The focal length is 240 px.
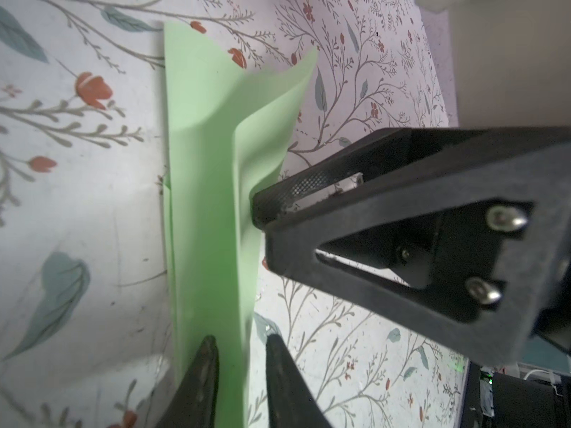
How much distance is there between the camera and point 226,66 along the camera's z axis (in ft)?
0.380

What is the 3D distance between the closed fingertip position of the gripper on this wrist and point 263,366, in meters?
0.031

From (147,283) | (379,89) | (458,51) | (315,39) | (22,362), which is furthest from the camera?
(379,89)

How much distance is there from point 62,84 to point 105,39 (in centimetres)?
2.5

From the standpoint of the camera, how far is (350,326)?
0.175 metres

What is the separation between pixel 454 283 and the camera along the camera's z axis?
0.296 ft

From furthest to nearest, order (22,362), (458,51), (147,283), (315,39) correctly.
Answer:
(315,39), (458,51), (147,283), (22,362)

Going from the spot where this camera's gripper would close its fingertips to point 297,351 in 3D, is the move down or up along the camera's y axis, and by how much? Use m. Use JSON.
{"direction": "down", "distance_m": 0.021}

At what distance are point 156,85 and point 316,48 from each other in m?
0.140

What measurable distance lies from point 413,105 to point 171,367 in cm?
38.4

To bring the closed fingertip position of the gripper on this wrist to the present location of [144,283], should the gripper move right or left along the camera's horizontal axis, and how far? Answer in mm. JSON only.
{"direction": "left", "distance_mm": 34}

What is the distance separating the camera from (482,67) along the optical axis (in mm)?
106

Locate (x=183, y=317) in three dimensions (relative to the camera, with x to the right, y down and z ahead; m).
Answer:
(-0.040, 0.038, 0.089)

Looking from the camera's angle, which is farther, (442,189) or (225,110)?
(225,110)

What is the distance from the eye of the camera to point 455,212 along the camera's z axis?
0.285ft

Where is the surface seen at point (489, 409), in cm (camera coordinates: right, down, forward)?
(23.4, 21.5, 33.0)

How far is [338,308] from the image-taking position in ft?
0.546

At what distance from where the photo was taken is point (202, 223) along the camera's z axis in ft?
0.313

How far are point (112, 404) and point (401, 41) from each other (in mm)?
439

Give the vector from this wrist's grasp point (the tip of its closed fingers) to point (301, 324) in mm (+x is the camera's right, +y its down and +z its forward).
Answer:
(25, 8, 46)

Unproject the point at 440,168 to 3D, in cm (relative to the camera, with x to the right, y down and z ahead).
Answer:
(4.2, -1.2, 7.5)

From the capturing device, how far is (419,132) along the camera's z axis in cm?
11.8

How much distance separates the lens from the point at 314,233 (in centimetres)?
7.7

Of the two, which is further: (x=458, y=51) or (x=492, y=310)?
(x=458, y=51)

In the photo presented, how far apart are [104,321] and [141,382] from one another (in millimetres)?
25

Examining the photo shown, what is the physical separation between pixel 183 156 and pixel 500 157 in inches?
3.91

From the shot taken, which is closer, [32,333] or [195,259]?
[32,333]
